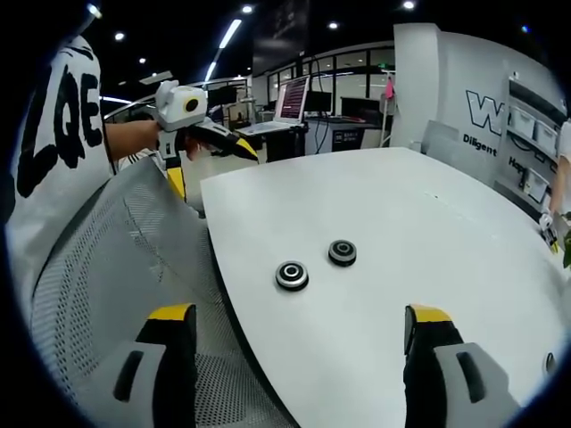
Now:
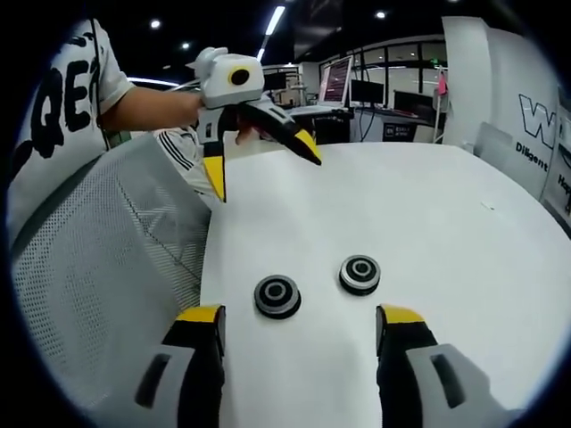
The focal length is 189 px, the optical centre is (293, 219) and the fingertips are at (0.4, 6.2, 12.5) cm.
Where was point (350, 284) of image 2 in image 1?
[337, 259]
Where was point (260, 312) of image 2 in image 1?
[281, 287]
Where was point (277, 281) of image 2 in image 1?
[290, 264]
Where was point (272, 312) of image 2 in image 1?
[292, 285]
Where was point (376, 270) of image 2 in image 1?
[353, 248]
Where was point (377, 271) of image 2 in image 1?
[354, 249]
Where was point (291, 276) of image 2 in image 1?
[294, 261]
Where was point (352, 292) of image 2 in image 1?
[339, 263]
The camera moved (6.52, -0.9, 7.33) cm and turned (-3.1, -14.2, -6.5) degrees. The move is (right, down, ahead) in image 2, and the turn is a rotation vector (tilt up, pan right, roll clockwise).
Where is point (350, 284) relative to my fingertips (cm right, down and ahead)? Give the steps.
Match in image 1: (337, 259)
Lens distortion: small
With the camera's turn undone = (337, 259) rotated by (3.1, 14.2, 6.5) degrees = (385, 259)
Disparity in x = 385 - 350 = 35 px
Pixels from centre = 385 - 293 = 92 px
Depth = (focal length * move right - pixels from centre * move ahead) / disparity = (189 * 6.52 - 92 * 7.33) / 35 = (1232.28 - 674.36) / 35 = 557.92 / 35 = 15.9 cm
Right of the camera: about 5.1 cm
Down from the camera: about 6.0 cm
From the fingertips = (right, down, depth) - fingertips = (5.1, 6.0, 15.9) - (0.4, 6.2, 12.5) = (4.7, -0.2, 3.4) cm
Between the fingers? no
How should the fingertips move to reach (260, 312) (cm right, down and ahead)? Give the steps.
Match in image 1: (281, 287)
Lens distortion: small
With the camera's turn undone = (281, 287) rotated by (3.1, 14.2, 6.5) degrees = (321, 277)
Disparity in x = 321 - 260 = 61 px
Pixels from centre = 321 - 293 = 28 px
Depth = (focal length * move right - pixels from centre * move ahead) / disparity = (189 * 6.52 - 28 * 7.33) / 61 = (1232.28 - 205.24) / 61 = 1027.04 / 61 = 16.8 cm
Right of the camera: about -3.2 cm
Down from the camera: about 9.2 cm
From the fingertips = (right, down, depth) - fingertips = (-3.2, 9.2, 16.8) - (0.4, 6.2, 12.5) = (-3.6, 3.0, 4.3) cm
Between the fingers? no
